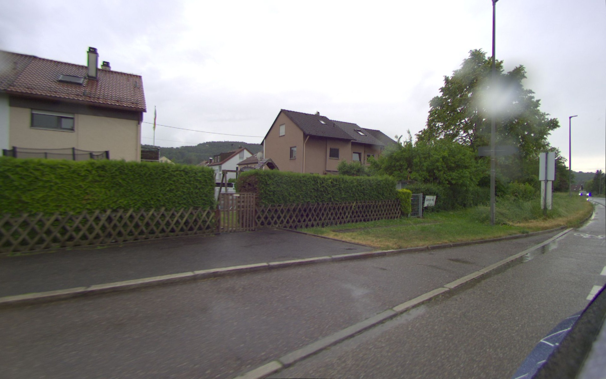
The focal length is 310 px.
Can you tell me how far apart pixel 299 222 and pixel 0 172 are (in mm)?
6899

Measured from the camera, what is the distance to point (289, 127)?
112 feet

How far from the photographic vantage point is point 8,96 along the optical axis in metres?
16.0

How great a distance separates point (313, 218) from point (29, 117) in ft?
54.5

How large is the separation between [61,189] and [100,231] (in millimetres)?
1024

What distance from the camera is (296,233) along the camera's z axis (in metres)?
8.19

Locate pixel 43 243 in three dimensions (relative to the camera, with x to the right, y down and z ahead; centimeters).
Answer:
(-480, 103, 589)

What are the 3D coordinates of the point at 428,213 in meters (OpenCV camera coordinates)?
(5.90, 1.19, 14.29)

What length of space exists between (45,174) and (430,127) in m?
26.4

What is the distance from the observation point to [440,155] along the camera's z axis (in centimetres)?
1559

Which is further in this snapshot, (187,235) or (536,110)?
(536,110)

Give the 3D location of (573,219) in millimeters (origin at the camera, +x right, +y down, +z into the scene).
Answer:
(11685, 1369, 13343)

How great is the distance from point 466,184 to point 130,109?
61.8ft

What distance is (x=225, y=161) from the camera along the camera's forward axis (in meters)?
68.2

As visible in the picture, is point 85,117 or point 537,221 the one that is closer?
point 537,221

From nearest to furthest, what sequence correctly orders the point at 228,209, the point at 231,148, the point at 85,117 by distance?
the point at 228,209, the point at 85,117, the point at 231,148

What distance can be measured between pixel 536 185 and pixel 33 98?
45.2 meters

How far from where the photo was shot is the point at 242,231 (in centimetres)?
828

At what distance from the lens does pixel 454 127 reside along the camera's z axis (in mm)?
23889

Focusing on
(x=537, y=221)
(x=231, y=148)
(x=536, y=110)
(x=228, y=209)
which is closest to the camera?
(x=228, y=209)

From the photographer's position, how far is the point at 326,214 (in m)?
10.3

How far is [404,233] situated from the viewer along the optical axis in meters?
8.56

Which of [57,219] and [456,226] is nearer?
[57,219]
